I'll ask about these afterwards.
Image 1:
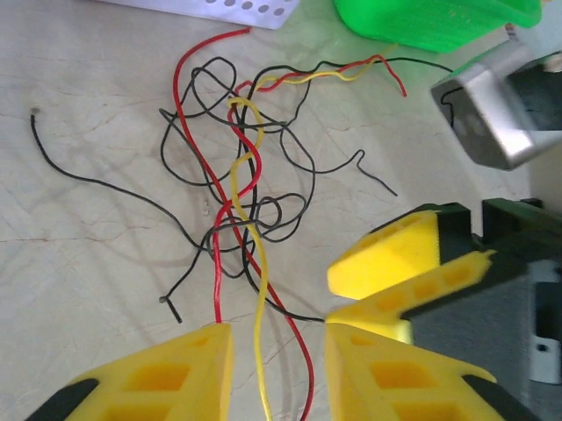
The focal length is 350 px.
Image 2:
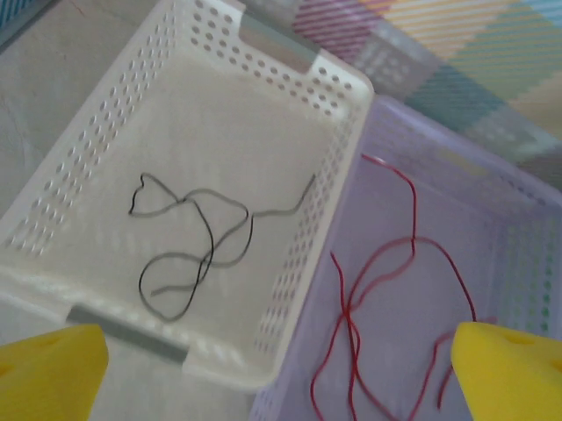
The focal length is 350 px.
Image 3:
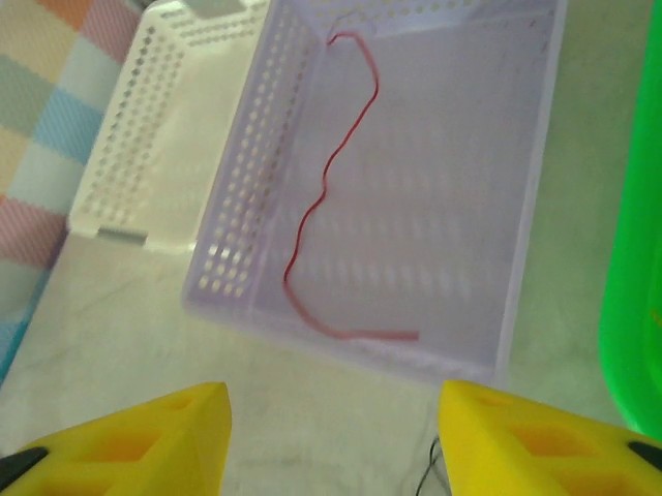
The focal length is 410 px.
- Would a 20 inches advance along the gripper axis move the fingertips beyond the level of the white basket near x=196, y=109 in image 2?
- yes
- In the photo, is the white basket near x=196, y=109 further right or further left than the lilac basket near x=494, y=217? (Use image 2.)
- left
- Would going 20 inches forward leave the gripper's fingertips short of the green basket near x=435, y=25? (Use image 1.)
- no
